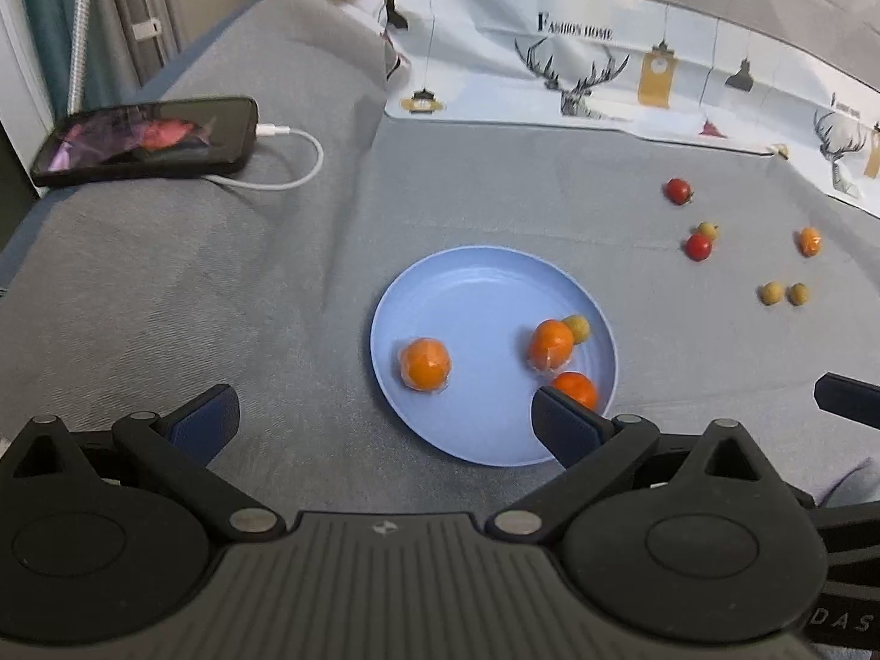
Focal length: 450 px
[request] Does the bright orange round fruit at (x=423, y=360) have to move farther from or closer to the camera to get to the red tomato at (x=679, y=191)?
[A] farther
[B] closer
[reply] [A]
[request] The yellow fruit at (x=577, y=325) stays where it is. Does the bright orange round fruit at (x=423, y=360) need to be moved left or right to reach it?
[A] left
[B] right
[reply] [B]
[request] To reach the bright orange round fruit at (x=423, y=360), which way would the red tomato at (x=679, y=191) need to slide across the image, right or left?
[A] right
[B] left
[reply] [B]
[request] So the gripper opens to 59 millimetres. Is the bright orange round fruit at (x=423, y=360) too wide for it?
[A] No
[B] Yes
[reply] [A]
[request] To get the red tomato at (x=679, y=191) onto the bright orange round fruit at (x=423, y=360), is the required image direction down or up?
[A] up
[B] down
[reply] [B]
